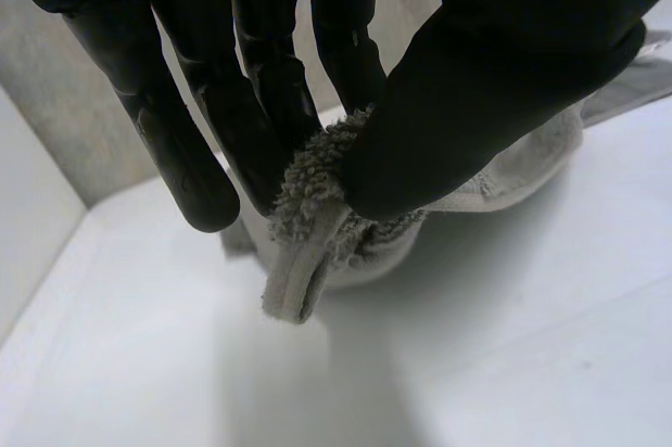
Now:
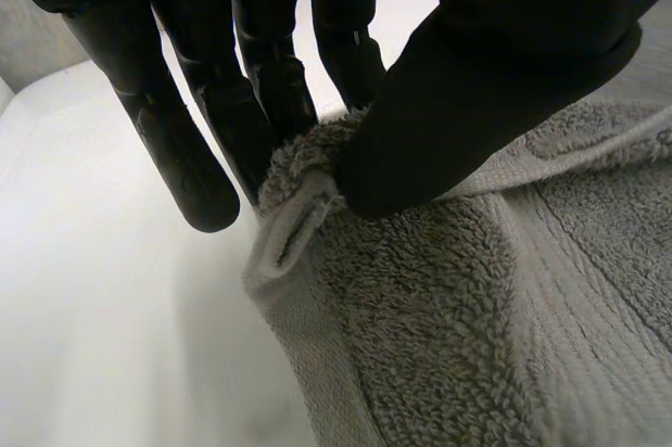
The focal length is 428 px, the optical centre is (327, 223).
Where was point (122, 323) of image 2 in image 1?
[174, 410]
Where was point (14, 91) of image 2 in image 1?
[87, 207]
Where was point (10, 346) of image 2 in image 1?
[82, 430]
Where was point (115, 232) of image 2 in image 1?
[170, 331]
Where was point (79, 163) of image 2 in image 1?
[141, 270]
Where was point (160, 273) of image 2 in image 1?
[206, 367]
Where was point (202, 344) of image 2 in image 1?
[239, 427]
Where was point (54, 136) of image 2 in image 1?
[120, 246]
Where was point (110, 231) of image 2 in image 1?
[165, 330]
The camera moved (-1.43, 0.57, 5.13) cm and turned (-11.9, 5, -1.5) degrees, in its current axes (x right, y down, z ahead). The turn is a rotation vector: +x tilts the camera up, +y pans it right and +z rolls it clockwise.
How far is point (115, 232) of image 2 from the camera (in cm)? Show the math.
In image 1: (170, 331)
Lens distortion: small
Without the rotation = (170, 331) rotated by (11.9, -5, 1.5) degrees = (130, 237)
Shift in x = 130 − 115 = 15 px
Pixels from centre = 130 − 327 = -197 px
Depth = (focal length × move right − pixels from centre × move ahead) / shift = (428 × (-1.43) − (-197) × 5.13) / 15 = (-612.04 − (-1010.61)) / 15 = 398.57 / 15 = 26.6 cm
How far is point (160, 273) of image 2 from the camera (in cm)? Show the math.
In image 1: (206, 367)
Lens distortion: small
Without the rotation = (206, 367) rotated by (11.9, -5, 1.5) degrees = (169, 272)
Shift in x = 169 − 160 = 9 px, too small to triangulate
Depth ≈ 22.7 cm
